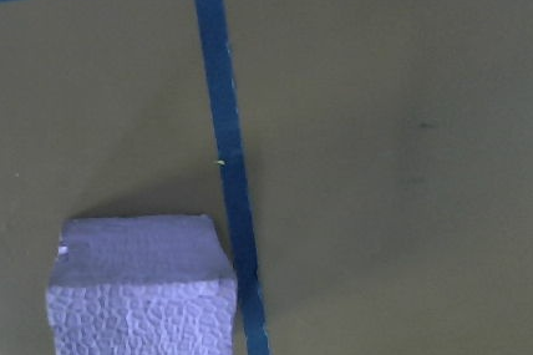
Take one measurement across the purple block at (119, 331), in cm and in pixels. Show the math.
Real size ≈ 5.5 cm
Opposite edges: (52, 334), (233, 327)
Apparent size = √((233 − 52)² + (334 − 327)²) = 181 px
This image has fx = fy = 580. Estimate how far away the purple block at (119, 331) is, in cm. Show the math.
Distance from the camera = focal length × real size / apparent size = 580 × 5.5 / 181 = 17.6 cm
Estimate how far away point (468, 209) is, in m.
0.240
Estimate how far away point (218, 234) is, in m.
0.234
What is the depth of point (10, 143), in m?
0.216
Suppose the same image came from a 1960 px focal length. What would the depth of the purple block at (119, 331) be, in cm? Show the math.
Distance from the camera = focal length × real size / apparent size = 1960 × 5.5 / 181 = 59.6 cm
